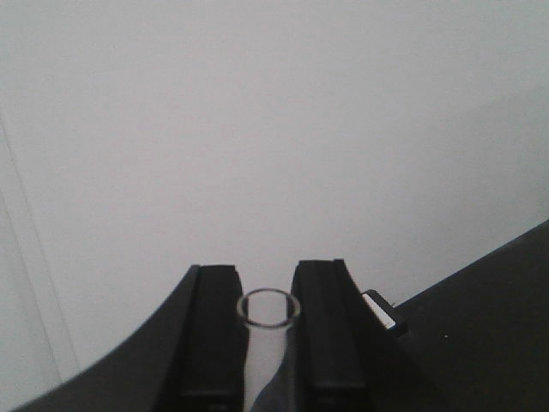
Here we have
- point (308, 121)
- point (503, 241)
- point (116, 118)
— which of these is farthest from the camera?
point (503, 241)

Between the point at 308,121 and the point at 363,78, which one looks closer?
the point at 308,121

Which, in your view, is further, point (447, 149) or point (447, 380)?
point (447, 149)

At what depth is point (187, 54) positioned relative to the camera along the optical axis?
2.225 ft

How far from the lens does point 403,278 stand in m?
0.949

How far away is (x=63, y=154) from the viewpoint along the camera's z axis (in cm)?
59.1

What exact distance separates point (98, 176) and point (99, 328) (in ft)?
0.727

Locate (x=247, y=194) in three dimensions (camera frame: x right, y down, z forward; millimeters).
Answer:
(-30, 11, 743)

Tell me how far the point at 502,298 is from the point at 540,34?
787 millimetres

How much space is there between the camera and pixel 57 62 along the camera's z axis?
1.915ft

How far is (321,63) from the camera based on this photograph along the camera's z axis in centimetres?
81.2

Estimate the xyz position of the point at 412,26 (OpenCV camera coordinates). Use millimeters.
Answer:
(320, -351, 924)

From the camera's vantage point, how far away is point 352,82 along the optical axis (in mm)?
855

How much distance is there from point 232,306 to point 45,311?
22.89 inches

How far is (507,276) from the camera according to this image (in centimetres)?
95.7

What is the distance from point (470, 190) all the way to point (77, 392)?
44.24 inches

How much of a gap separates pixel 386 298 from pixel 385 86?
1.491 ft

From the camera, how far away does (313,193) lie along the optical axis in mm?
815

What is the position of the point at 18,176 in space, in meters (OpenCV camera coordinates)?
(-0.324, -0.016, 0.564)

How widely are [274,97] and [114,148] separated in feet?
0.967

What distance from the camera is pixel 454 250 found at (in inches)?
40.68

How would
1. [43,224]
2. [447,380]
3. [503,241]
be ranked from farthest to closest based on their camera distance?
[503,241] → [447,380] → [43,224]

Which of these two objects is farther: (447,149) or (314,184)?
(447,149)
